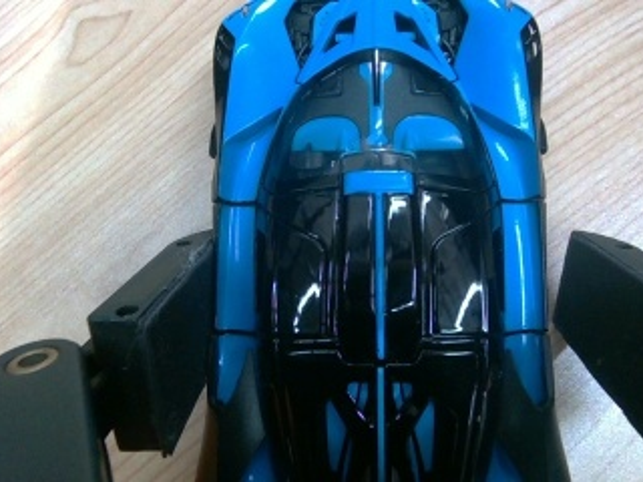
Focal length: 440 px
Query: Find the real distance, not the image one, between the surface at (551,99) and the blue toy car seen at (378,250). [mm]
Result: 72 millimetres
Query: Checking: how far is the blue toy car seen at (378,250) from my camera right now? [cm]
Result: 6.8 centimetres
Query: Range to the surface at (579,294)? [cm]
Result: 7.9 centimetres
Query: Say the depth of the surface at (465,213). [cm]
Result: 7.2 centimetres
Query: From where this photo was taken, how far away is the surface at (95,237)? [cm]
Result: 11.4 centimetres
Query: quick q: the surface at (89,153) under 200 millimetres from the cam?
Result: Yep
